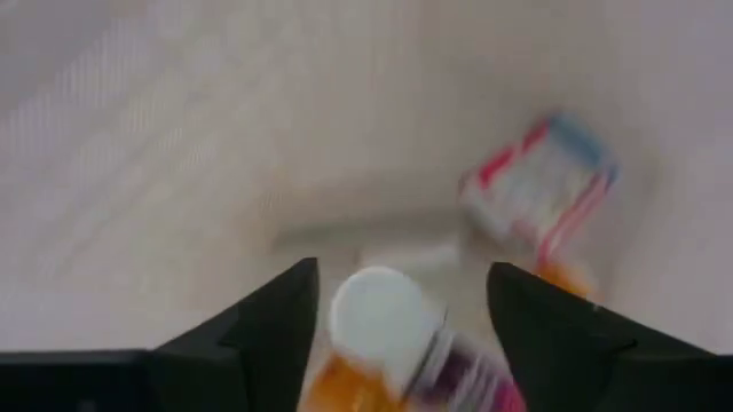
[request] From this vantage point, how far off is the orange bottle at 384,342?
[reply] 24 centimeters
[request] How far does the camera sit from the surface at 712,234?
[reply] 32 centimeters
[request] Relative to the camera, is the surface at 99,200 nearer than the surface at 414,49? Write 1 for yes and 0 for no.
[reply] 1
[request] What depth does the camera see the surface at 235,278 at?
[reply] 28 centimeters
